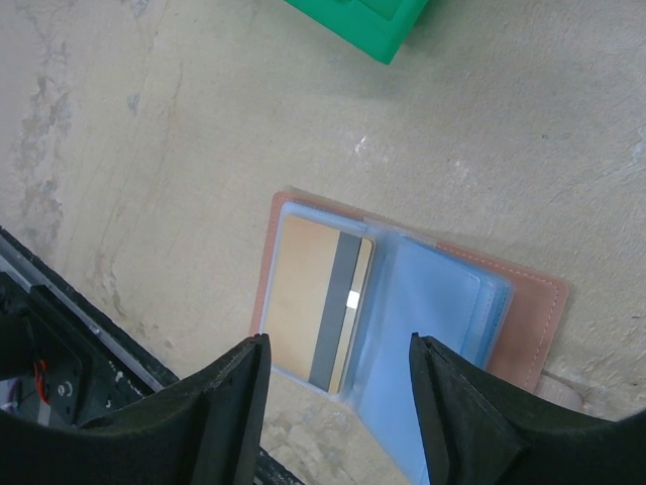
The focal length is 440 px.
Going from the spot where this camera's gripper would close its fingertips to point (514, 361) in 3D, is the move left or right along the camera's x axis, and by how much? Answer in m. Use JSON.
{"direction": "right", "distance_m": 0.078}

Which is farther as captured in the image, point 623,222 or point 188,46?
point 188,46

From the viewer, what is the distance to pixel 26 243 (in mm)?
466

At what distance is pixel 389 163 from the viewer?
221 mm

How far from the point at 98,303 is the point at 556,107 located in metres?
0.377

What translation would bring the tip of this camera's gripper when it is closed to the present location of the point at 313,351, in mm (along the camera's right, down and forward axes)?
(-11, 29, 85)

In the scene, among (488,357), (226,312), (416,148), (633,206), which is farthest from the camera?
(226,312)

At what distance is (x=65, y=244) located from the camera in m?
0.419

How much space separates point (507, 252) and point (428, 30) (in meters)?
0.110

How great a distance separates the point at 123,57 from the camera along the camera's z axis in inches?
13.79

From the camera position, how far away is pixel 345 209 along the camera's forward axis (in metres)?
0.236

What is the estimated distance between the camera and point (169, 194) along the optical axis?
1.064 ft

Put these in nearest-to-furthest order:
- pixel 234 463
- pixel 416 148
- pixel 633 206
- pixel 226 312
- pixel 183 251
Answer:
pixel 234 463 → pixel 633 206 → pixel 416 148 → pixel 226 312 → pixel 183 251

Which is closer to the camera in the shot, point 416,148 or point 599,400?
point 599,400

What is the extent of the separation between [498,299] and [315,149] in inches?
5.12

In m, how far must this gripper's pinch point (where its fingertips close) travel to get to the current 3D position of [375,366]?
0.081

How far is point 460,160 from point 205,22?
7.96 inches

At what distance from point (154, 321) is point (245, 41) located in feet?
0.700

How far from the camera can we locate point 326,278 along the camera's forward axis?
0.736 ft

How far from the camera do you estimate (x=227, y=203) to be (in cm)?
29.0

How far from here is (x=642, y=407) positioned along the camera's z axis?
16.1 centimetres

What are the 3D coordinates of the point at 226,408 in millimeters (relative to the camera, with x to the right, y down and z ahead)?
(-21, 36, 95)

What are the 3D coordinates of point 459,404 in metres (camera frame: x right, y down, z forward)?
(0.028, 0.033, 0.087)

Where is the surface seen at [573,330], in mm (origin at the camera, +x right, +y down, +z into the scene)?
(104, 36, 174)

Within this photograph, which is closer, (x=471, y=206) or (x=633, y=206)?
(x=633, y=206)

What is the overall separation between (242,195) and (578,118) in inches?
7.49

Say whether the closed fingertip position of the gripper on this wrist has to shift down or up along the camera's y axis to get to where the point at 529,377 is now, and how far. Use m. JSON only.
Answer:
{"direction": "down", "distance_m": 0.030}
